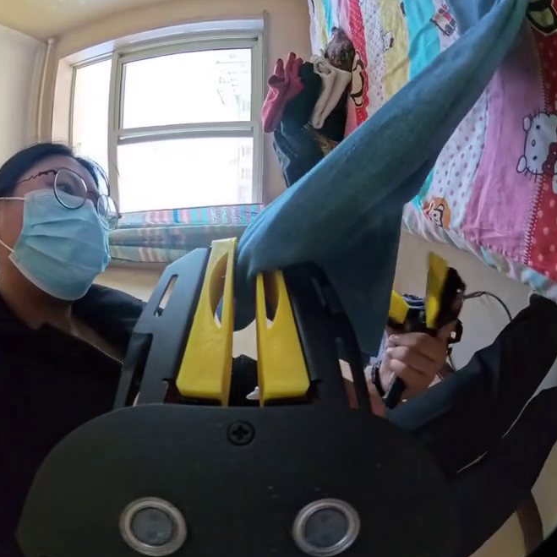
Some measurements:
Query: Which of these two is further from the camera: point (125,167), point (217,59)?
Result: point (125,167)
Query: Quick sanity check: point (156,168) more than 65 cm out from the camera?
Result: yes
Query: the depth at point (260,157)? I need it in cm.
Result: about 143 cm
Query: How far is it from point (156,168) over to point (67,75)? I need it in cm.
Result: about 132 cm
